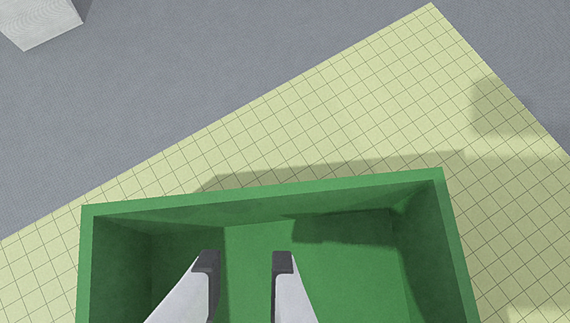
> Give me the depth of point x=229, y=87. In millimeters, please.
1303 mm
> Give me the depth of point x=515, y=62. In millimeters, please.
1339 mm
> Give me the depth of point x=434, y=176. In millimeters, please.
155 mm
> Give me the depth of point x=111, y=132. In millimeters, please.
1250 mm
